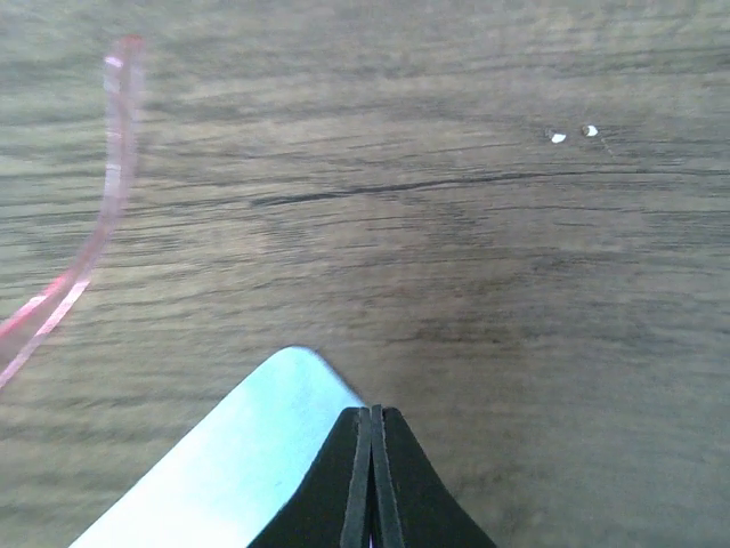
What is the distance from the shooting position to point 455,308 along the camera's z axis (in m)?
0.11

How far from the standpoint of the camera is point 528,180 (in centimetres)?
11.2

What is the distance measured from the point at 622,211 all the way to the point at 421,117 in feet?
0.18

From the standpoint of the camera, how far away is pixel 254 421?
0.12 metres

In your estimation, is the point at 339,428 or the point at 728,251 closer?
the point at 339,428

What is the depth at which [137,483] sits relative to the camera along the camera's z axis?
0.12 metres

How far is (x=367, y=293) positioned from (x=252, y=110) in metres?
0.06

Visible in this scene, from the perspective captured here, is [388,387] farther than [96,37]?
No

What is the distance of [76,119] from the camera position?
0.14 meters

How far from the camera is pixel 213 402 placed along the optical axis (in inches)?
4.74

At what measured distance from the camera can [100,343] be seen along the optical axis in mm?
128

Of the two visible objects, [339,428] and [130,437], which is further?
[130,437]

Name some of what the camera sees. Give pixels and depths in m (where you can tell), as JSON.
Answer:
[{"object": "glasses", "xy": [108, 194]}, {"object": "light blue cloth", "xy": [228, 457], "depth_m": 0.118}]

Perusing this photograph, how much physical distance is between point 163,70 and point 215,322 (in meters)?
0.08

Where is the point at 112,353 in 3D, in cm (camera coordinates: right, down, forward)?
(-7.2, 2.3, 12.7)

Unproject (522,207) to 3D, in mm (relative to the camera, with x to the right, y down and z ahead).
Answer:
(40, -17, 112)

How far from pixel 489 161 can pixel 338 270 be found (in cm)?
4.8

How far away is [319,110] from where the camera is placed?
124 mm
